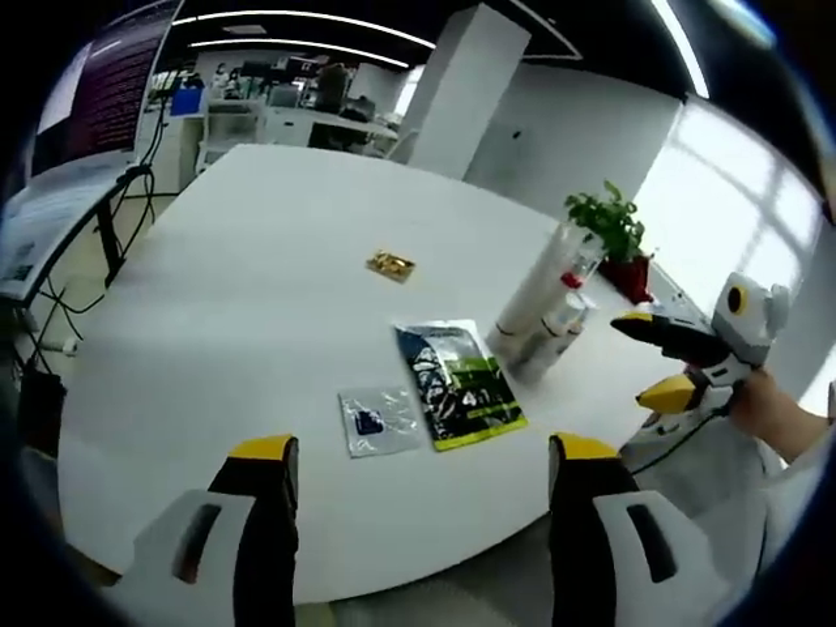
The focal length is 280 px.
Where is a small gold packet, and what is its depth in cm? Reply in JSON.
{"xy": [389, 265], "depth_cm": 41.2}
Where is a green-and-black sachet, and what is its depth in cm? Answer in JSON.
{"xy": [459, 380], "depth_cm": 28.9}
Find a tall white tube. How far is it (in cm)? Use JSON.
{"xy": [541, 280], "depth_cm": 28.4}
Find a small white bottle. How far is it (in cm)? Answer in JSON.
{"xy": [537, 346], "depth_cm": 29.4}
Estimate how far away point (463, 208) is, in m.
0.824
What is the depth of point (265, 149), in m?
0.729
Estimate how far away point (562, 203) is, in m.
2.492
